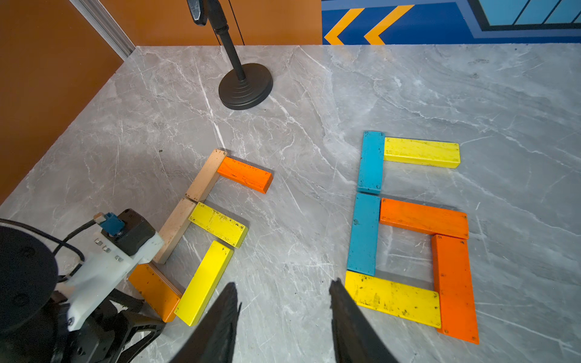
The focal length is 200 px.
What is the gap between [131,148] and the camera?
0.425 m

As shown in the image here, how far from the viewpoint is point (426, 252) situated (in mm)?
236

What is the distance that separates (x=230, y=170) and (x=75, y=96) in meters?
0.562

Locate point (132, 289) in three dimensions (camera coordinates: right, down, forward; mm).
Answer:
(-217, 149, 291)

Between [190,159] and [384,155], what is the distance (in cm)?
32.8

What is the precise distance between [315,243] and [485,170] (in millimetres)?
238

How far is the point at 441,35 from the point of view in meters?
0.384

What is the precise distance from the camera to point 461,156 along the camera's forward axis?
0.911 feet

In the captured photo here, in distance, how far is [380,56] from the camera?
39.4 cm

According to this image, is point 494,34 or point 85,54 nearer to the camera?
point 494,34

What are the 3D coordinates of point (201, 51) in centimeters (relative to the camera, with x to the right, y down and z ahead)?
(-21.8, -31.1, 53.8)

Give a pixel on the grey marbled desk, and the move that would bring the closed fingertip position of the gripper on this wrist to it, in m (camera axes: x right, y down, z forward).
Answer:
(314, 125), offset (0.052, -0.134, 0.257)

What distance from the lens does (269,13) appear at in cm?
44.5

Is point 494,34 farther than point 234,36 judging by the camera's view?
No

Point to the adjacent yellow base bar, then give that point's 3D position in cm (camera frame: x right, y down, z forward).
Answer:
(393, 299), at (11.4, 11.8, 21.2)

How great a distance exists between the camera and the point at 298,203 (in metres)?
0.296

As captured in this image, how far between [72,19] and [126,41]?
0.122 metres

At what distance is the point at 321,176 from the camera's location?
308mm
